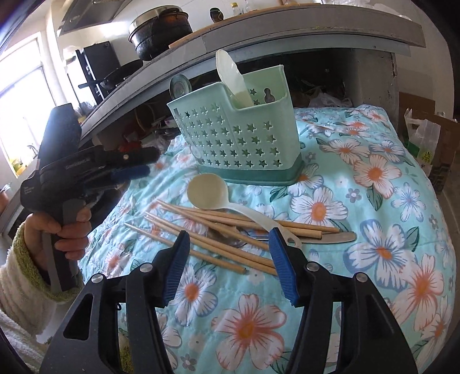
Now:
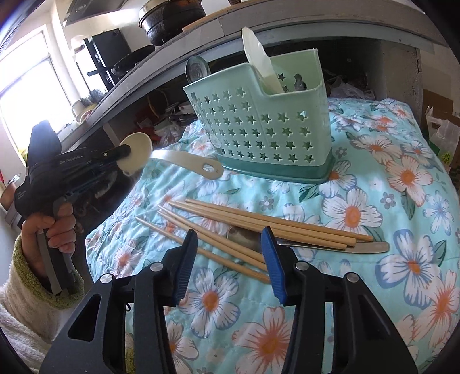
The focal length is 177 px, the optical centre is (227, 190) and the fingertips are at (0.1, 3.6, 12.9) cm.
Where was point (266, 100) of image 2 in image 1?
[236, 113]
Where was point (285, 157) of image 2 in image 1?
[256, 163]
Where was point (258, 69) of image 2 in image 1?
[229, 87]
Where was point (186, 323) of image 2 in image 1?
[170, 313]
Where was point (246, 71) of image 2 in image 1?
[219, 89]
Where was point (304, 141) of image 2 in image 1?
[271, 148]
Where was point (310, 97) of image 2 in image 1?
[274, 109]
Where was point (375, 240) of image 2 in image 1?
[341, 231]
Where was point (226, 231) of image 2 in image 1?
[205, 231]
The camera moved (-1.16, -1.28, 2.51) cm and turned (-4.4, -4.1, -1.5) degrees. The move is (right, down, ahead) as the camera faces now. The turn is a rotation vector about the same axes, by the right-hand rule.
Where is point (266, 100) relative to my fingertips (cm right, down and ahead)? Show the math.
Match in image 1: (236, 113)
Lens distortion: too large to triangulate
Depth ≈ 14.8 cm
Right of the camera ≈ 3.6 cm
Down from the camera ≈ -8.4 cm
Offset = (right, down, depth) - fingertips = (3.6, -8.4, 14.8) - (0.1, 3.6, 12.9) = (3.5, -12.0, 1.9) cm
Would closing now pinch that exact spot? no
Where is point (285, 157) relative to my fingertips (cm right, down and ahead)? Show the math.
Match in image 1: (256, 163)
Lens distortion: too large to triangulate
Depth ≈ 18.8 cm
Right of the camera ≈ 6.5 cm
Down from the camera ≈ -3.6 cm
Offset = (right, down, depth) - fingertips = (6.5, -3.6, 18.8) - (0.1, 3.6, 12.9) = (6.4, -7.2, 5.9) cm
Would closing now pinch that exact spot? no
